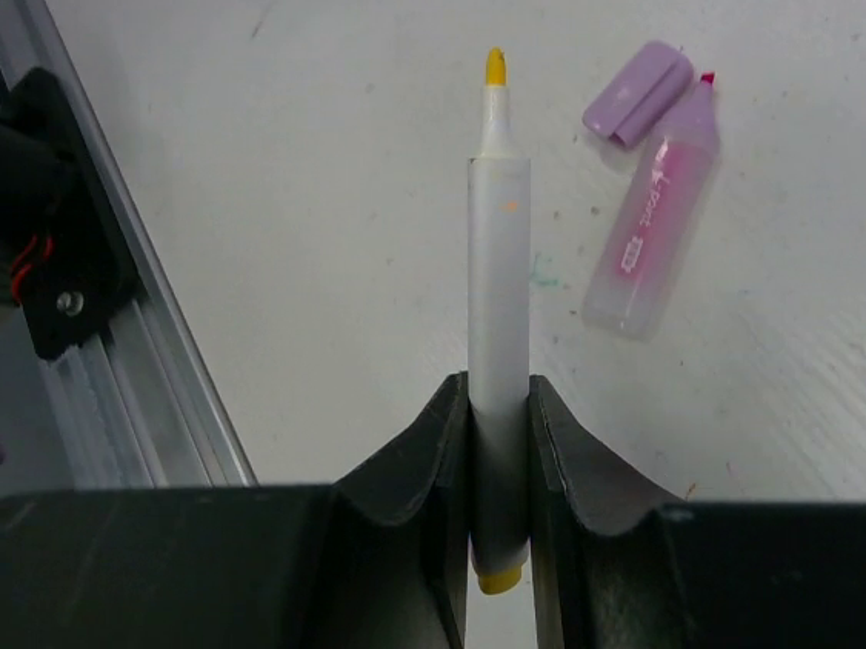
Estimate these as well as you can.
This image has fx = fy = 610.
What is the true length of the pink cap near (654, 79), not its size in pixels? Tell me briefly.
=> 4cm end to end.
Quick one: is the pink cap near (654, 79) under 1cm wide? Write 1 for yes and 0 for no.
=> 0
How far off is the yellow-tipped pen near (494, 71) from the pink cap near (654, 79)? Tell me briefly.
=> About 10cm.
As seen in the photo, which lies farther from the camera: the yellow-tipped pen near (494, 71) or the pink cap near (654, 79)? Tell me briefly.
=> My answer is the pink cap.
